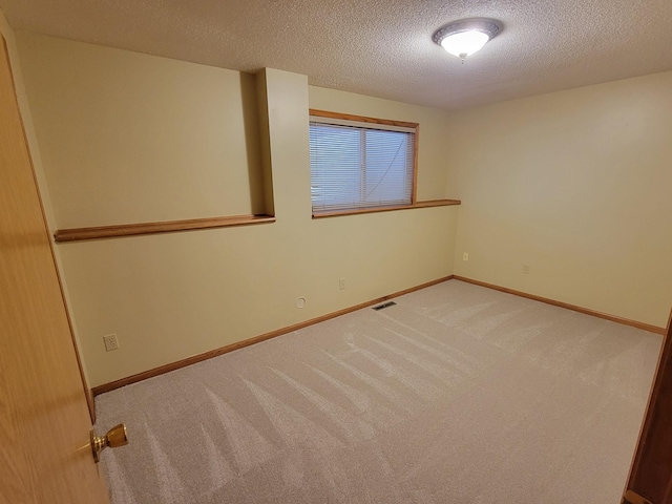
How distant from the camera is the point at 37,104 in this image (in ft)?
5.64

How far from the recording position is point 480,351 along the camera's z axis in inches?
97.6

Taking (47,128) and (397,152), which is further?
(397,152)

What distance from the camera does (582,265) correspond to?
122 inches

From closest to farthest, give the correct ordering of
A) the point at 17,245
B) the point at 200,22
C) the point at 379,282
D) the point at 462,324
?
the point at 17,245
the point at 200,22
the point at 462,324
the point at 379,282

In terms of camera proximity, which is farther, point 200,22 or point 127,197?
point 127,197

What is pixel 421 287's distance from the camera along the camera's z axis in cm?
393

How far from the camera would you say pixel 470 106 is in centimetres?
368

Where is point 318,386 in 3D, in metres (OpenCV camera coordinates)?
(-0.12, 0.92, 2.07)

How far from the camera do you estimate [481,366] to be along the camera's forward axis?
2.27 meters

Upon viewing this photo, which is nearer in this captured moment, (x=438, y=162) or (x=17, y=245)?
(x=17, y=245)

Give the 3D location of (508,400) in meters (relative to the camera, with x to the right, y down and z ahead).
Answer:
(1.10, 0.95, 1.92)

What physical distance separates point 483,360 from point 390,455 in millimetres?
1194

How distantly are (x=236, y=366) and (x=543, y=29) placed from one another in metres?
2.94

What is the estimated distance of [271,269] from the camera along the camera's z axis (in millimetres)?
2646

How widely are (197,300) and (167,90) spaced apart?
1516 mm

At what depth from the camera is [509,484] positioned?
4.59ft

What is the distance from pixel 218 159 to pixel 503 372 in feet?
8.79

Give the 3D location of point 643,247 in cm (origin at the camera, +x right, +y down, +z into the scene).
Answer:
(276, -4, 271)

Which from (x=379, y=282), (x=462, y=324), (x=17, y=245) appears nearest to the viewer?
(x=17, y=245)

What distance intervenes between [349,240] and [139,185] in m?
1.85

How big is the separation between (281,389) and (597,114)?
3.63m

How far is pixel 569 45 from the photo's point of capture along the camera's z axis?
1.91m
